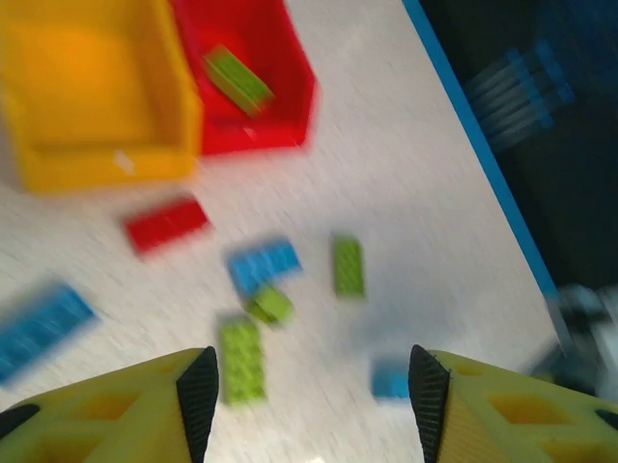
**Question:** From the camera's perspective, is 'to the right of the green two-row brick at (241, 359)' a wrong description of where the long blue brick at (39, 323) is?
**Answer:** Yes.

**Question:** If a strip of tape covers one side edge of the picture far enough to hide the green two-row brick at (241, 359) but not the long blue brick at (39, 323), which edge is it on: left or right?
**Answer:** Right.

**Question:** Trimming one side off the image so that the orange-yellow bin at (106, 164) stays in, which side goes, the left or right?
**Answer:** Right.

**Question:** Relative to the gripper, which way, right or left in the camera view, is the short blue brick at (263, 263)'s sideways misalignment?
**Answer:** Left.

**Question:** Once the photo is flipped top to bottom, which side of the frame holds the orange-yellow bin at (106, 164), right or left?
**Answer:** Left.

